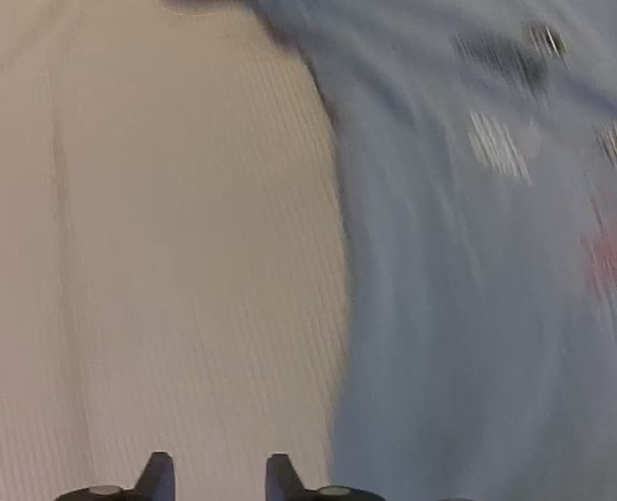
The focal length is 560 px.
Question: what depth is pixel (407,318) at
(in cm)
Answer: 22.7 centimetres.

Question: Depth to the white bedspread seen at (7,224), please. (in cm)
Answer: 21.3 centimetres.

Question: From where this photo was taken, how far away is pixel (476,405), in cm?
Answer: 22.1 centimetres.

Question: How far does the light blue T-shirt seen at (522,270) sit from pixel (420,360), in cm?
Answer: 7.5 centimetres.

